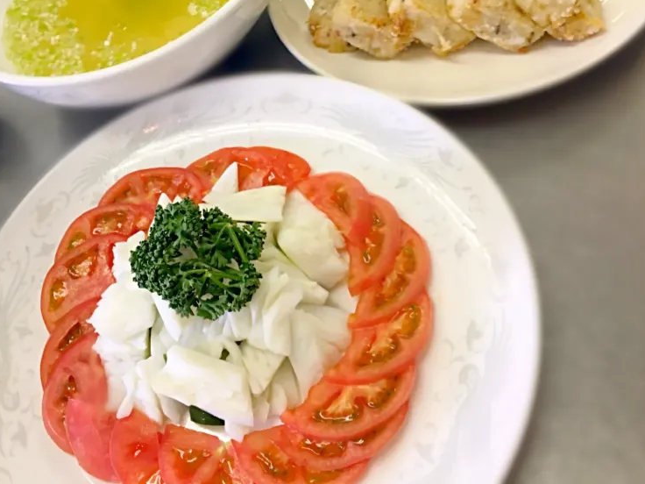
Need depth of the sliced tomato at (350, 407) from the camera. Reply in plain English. I'd say 18.8 in.
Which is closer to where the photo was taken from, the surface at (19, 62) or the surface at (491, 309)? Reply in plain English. That's the surface at (491, 309).
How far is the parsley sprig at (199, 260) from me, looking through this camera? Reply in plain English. I'd estimate 19.2 in.
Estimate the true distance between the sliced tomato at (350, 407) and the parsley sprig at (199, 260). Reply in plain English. About 3.9 in, straight-line.
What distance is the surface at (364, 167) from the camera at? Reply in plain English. It's 21.9 in away.
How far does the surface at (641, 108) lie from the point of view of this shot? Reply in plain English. The depth is 21.5 in.
